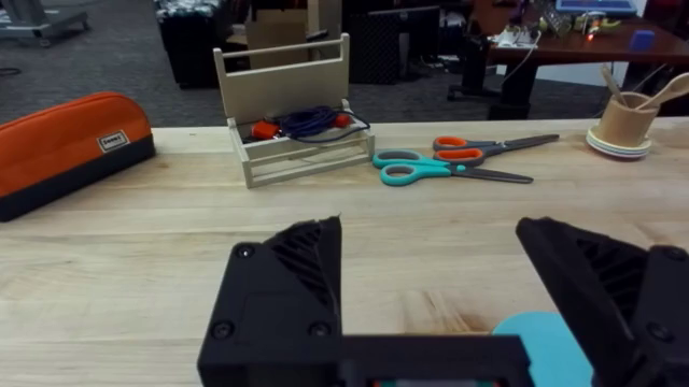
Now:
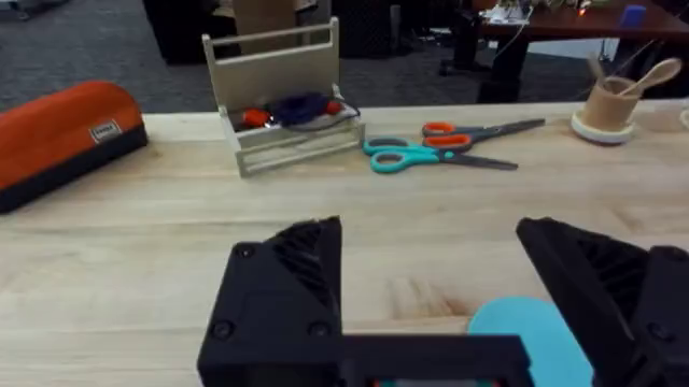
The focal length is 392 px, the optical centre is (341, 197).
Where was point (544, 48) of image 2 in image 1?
[552, 75]
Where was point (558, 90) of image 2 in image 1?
[567, 116]
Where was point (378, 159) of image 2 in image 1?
[388, 172]
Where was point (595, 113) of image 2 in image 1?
[612, 127]
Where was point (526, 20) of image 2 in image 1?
[535, 45]
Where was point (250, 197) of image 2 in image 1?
[256, 207]
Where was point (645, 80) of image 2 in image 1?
[662, 94]
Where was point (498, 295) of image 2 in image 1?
[517, 310]
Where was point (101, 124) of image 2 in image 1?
[110, 134]
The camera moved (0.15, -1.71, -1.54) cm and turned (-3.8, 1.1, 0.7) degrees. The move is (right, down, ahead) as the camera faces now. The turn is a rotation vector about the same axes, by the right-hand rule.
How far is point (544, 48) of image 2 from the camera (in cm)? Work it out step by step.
Match in image 1: (552, 75)
Lens distortion: small
With the camera's turn undone = (552, 75) rotated by (3.8, -1.1, -0.7) degrees = (546, 45)
Disparity in y = 45 - 48 = -3 px, too small to triangulate
Depth by eye ~ 303.3 cm
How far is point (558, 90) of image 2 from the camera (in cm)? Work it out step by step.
Match in image 1: (567, 116)
Lens distortion: small
With the camera's turn undone = (567, 116) rotated by (3.8, -1.1, -0.7) degrees = (559, 87)
Disparity in y = 87 - 90 = -3 px, too small to triangulate
Depth by eye ~ 256.1 cm
